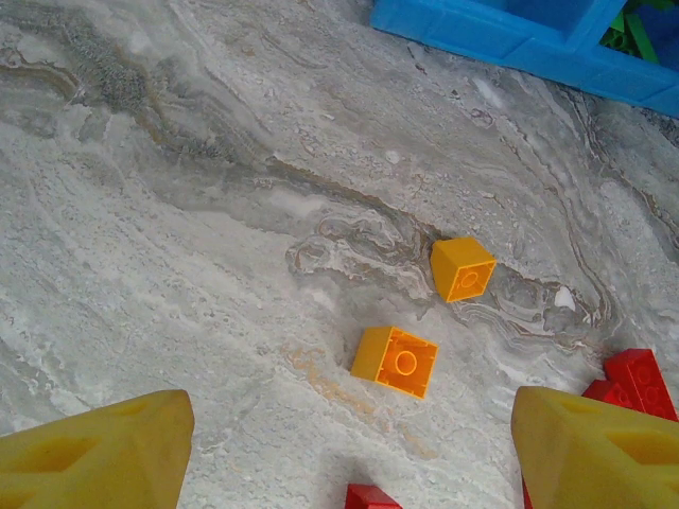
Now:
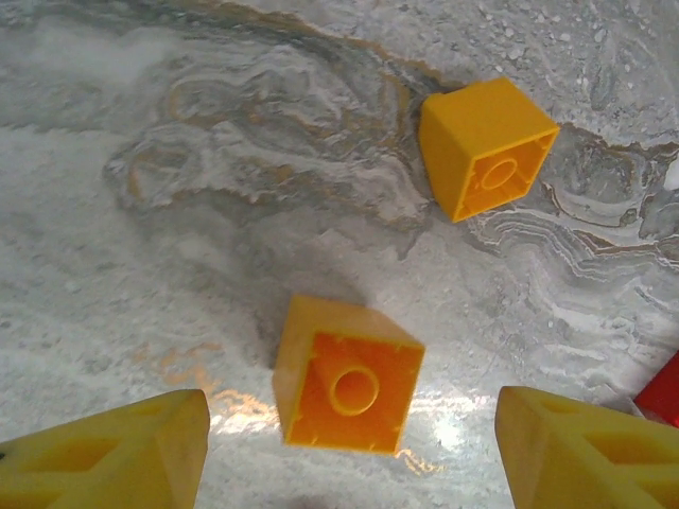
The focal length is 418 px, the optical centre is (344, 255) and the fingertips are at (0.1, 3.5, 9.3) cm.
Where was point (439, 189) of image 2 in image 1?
[439, 285]
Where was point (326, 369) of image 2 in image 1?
[394, 349]
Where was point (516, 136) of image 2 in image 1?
[477, 261]
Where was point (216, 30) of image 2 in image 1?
[344, 199]
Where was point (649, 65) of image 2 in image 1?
[541, 241]
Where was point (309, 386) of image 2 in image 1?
[385, 358]
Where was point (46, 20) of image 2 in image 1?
[276, 186]
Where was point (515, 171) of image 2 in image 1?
[476, 279]
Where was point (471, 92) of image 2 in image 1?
[456, 241]
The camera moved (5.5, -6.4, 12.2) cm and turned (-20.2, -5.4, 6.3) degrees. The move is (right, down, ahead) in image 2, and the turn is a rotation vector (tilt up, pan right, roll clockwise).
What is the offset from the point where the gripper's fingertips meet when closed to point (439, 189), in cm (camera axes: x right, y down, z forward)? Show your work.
Match in image 1: (439, 285)
Lens distortion: small
Without the rotation = (439, 285) rotated by (20.2, 5.4, -6.3) degrees = (481, 119)
Parallax in y = 119 − 189 = -70 px
Pixels from centre = 119 − 255 = -136 px
Depth = (focal length × move down − pixels from centre × move ahead) ÷ parallax = (418 × (-6.4) − (-136) × 12.2) ÷ (-70) = (-2675.2 − (-1659.2)) ÷ (-70) = -1016 ÷ (-70) = 14.5 cm
Right of the camera = (x − centre x) × depth ÷ focal length = (439 − 344) × 14.5 ÷ 418 = 3.3 cm
Down from the camera = (y − centre y) × depth ÷ focal length = (189 − 255) × 14.5 ÷ 418 = -2.3 cm
Offset = (right, down, depth) − fingertips = (3.3, -2.3, 14.5) − (0.1, 3.5, 9.3) = (3.2, -5.8, 5.2) cm
Would closing now pinch that exact spot? no
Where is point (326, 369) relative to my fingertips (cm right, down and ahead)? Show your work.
Match in image 1: (394, 349)
Lens distortion: small
Without the rotation = (394, 349) rotated by (20.2, 5.4, -6.3) degrees = (436, 192)
Parallax in y = 192 − 369 = -177 px
Pixels from centre = 192 − 255 = -63 px
Depth = (focal length × move down − pixels from centre × move ahead) ÷ parallax = (418 × (-6.4) − (-63) × 12.2) ÷ (-177) = (-2675.2 − (-768.6)) ÷ (-177) = -1906.6 ÷ (-177) = 10.8 cm
Right of the camera = (x − centre x) × depth ÷ focal length = (326 − 344) × 10.8 ÷ 418 = -0.5 cm
Down from the camera = (y − centre y) × depth ÷ focal length = (369 − 255) × 10.8 ÷ 418 = 2.9 cm
Offset = (right, down, depth) − fingertips = (-0.5, 2.9, 10.8) − (0.1, 3.5, 9.3) = (-0.6, -0.6, 1.5) cm
Would closing now pinch that exact spot? no
